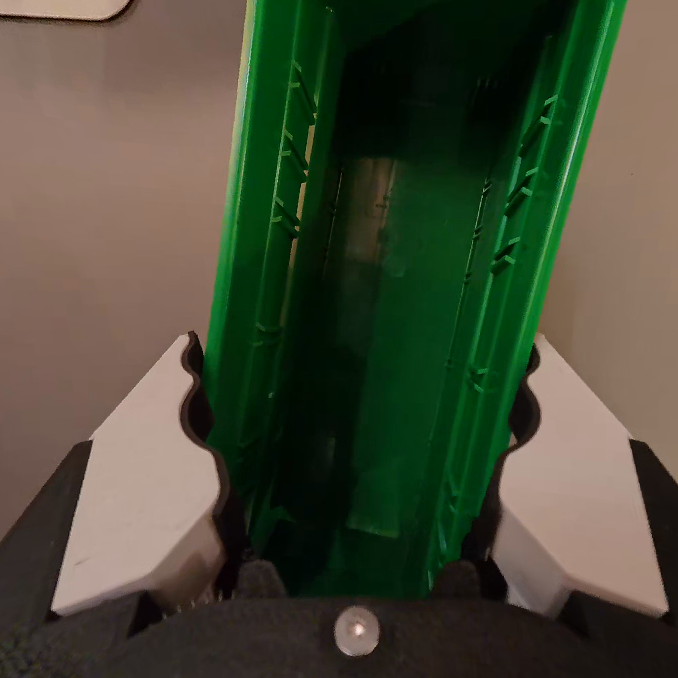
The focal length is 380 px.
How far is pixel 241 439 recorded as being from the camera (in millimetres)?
145

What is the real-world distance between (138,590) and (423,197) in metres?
0.19

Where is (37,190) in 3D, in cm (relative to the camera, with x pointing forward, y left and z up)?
(31.0, 22.3, 10.8)

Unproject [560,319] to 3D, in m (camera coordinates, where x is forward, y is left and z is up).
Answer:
(0.247, -0.147, 0.012)

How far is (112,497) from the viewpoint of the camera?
71mm

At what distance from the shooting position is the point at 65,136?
0.999ft

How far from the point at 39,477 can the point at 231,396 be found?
0.942ft

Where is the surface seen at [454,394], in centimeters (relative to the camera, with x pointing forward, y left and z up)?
(16.7, -5.2, -2.5)

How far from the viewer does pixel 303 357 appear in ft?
0.65

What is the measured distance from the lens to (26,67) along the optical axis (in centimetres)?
30.8

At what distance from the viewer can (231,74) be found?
0.926ft

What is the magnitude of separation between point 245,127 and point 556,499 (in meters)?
0.13

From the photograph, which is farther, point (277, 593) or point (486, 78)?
point (486, 78)

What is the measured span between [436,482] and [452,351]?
6.4 centimetres

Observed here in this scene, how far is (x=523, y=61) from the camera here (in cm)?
16.5

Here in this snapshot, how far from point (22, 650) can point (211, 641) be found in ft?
0.09

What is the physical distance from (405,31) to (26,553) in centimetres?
20.6

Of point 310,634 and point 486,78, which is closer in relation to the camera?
point 310,634

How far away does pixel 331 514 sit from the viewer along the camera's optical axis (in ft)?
0.67

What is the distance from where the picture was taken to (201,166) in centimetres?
28.8
